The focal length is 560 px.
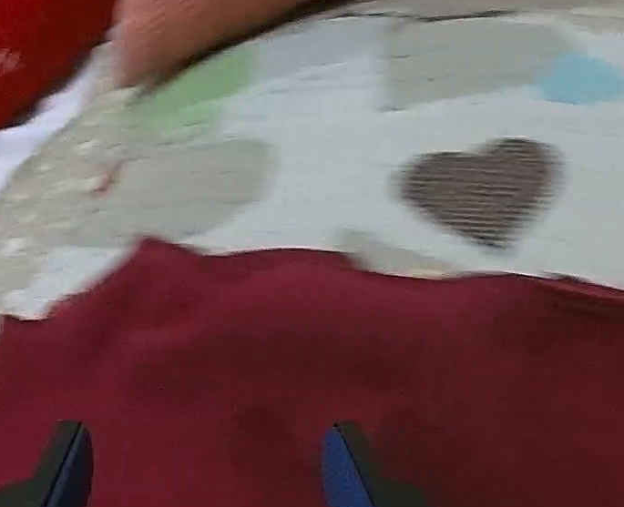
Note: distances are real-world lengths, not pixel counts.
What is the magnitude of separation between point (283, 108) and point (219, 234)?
10.1cm

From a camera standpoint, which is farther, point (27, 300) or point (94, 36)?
point (94, 36)

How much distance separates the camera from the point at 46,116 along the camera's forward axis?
43.3cm

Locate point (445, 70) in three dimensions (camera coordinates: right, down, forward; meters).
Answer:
(0.083, -0.108, 0.317)

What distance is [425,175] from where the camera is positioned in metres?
0.271

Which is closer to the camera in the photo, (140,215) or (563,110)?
(563,110)

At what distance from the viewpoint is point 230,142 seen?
1.096ft

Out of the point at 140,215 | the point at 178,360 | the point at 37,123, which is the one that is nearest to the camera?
the point at 178,360

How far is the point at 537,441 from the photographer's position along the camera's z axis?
0.158 metres

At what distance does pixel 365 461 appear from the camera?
0.334ft

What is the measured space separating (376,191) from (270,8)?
0.599 feet

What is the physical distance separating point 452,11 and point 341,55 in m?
0.087

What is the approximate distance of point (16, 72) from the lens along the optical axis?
1.433 feet

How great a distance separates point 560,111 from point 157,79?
0.279m

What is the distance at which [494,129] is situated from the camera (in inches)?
10.92

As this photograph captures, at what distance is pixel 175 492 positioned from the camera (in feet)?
0.531

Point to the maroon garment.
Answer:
(468, 421)

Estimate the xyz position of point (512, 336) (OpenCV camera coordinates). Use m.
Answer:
(0.070, 0.027, 0.184)
